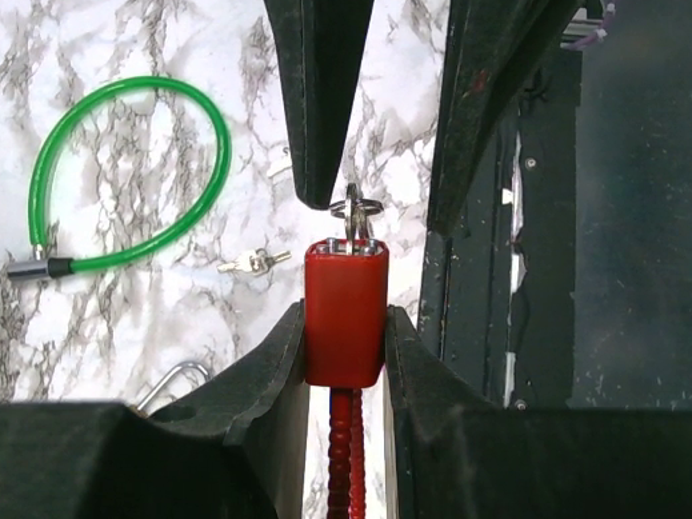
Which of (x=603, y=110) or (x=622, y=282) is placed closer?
(x=622, y=282)

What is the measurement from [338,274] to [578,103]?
1.699 feet

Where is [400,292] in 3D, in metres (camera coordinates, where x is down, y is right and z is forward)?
(0.032, 0.054, 0.510)

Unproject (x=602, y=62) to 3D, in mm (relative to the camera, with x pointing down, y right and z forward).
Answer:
(-214, 277, 545)

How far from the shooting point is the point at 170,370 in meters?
0.510

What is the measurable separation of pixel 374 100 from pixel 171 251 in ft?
0.859

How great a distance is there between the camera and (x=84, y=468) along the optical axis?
3.9 centimetres

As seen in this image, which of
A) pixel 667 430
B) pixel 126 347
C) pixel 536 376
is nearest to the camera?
pixel 667 430

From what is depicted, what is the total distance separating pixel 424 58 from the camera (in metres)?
0.560

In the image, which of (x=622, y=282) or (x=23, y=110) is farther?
(x=23, y=110)

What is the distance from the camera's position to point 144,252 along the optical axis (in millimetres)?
529

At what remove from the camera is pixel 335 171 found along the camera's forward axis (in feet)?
0.419

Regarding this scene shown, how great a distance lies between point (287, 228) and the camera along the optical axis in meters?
0.531

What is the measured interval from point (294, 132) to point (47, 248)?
0.513 metres

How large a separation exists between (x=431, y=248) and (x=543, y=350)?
0.144 m

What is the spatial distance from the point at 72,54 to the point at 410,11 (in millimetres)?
378

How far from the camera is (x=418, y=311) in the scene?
0.506 m

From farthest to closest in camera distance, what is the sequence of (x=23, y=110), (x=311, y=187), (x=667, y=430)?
(x=23, y=110)
(x=311, y=187)
(x=667, y=430)

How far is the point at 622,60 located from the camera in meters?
0.544

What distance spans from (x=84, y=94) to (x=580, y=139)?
534mm

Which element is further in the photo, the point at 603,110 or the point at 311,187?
the point at 603,110

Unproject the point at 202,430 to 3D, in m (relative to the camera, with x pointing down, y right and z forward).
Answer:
(0.021, -0.018, 0.067)

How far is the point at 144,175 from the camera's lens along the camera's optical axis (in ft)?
1.813
